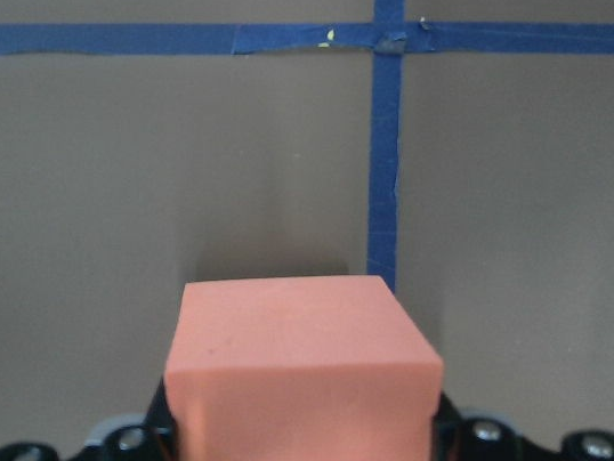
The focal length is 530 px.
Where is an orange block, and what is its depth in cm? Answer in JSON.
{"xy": [310, 369], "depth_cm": 11.8}
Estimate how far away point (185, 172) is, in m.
0.175
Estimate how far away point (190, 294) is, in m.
0.158
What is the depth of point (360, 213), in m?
0.179
